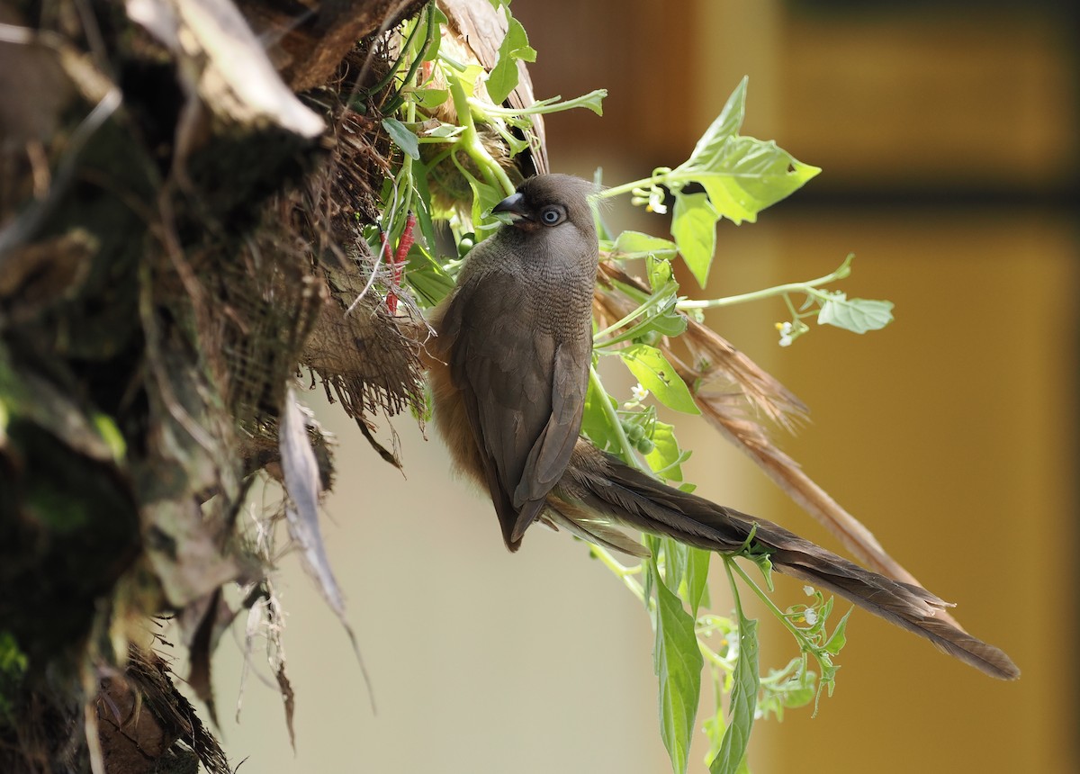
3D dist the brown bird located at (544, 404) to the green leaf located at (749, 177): 0.11 m.
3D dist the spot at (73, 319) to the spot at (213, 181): 0.05 m.
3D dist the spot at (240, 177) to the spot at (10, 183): 0.05 m.
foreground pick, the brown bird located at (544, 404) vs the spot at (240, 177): The spot at (240, 177).
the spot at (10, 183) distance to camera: 0.40 m.
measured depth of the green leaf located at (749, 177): 0.60 m.
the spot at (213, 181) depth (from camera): 0.41 m.
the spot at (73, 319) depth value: 0.41 m.
